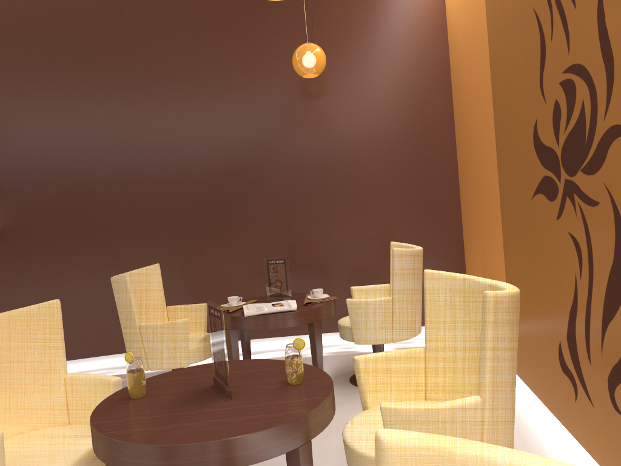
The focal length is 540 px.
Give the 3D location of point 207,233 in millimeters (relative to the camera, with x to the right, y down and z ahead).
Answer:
(-1016, 9, 5314)

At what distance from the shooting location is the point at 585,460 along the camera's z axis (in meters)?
2.61

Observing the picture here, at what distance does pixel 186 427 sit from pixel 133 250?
12.6ft

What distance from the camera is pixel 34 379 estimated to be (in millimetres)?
2397

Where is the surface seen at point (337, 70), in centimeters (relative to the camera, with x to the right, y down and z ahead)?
(26, -159, 524)

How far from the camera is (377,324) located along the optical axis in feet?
12.3

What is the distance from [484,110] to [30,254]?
4.21 m

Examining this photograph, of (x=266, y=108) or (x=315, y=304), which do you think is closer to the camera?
(x=315, y=304)

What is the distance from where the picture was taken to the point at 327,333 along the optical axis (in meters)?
5.46

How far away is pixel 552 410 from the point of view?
9.62 feet

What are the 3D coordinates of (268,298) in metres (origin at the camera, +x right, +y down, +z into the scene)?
(-0.31, 0.49, 3.98)

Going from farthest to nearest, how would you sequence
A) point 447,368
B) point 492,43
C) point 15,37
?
point 15,37, point 492,43, point 447,368

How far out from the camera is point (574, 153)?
2348mm

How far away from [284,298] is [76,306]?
2.42 m

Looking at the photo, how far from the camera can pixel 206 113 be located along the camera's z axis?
5.28 meters

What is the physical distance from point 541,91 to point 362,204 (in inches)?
107

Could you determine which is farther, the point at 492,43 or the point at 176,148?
the point at 176,148

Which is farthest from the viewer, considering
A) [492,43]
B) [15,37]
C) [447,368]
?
[15,37]

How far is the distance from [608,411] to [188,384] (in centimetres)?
172

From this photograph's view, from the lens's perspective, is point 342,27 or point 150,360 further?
point 342,27

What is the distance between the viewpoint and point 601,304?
219 cm

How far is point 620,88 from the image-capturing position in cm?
189

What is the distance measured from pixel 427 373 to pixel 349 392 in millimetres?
1634
